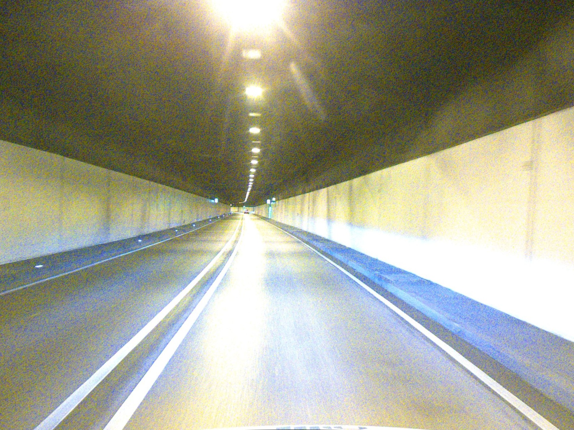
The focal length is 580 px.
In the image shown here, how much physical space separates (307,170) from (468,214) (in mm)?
32298

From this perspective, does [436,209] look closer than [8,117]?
Yes

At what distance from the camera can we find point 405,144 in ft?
49.1

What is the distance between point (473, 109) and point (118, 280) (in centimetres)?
790

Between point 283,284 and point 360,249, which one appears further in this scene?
point 360,249

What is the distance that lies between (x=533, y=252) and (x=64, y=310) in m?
6.73

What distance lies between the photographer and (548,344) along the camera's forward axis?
20.6 feet

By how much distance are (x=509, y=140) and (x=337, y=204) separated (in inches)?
756

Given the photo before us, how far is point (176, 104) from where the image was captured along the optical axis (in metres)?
19.9

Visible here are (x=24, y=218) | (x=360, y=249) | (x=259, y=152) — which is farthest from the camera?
(x=259, y=152)

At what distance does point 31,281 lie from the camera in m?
12.0

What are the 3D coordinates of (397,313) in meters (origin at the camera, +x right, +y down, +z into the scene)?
(1.66, 1.42, 8.72)

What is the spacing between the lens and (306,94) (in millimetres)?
17740

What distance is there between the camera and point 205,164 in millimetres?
46165

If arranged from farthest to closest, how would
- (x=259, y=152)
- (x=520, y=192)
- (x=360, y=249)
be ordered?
(x=259, y=152)
(x=360, y=249)
(x=520, y=192)

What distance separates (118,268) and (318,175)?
71.3ft

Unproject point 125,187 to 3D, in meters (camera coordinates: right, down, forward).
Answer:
(-7.02, -1.13, 25.31)

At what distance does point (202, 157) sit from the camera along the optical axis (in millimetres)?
40335

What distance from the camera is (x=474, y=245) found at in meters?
9.79

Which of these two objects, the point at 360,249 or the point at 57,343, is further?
the point at 360,249

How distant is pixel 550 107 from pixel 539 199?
114 cm

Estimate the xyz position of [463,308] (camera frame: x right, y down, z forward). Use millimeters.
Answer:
(2601, 1316, 8520)

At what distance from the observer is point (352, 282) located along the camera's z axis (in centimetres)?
1266
